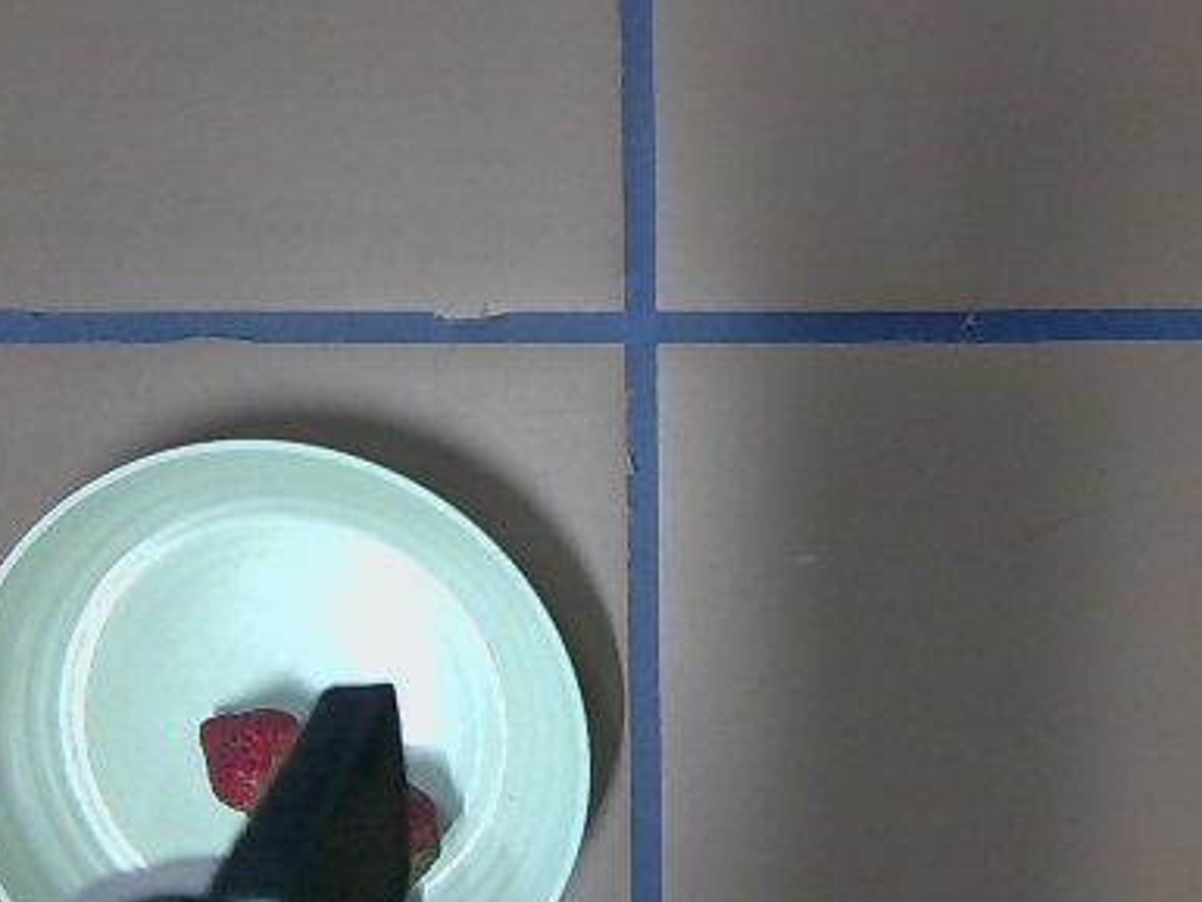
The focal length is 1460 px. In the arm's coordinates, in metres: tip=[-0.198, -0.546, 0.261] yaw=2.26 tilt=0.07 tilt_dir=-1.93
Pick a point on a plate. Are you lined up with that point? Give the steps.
Plate: at (104, 666)
Where the gripper would land: (829, 355)
Error right in the picture ≈ -0.228 m
Error up in the picture ≈ -0.094 m
Picture right, in the arm's axes = (cos(yaw), sin(yaw)) = (cos(2.26), sin(2.26)) = (-0.636, 0.772)
Picture up, in the arm's axes = (-sin(yaw), cos(yaw)) = (-0.772, -0.636)
Move = error right × picture right + error up × picture up = -0.228 × (-0.636, 0.772) + (-0.094) × (-0.772, -0.636) = (0.218, -0.116) m
New position = tip + move = (-0.198, -0.546) + (0.218, -0.116) = (0.020, -0.662) m
Length of the move = √(0.218² + (-0.116)²) = 0.247 m
Lined up (within 0.02 m)? 0.247 ≥ 0.02, so no
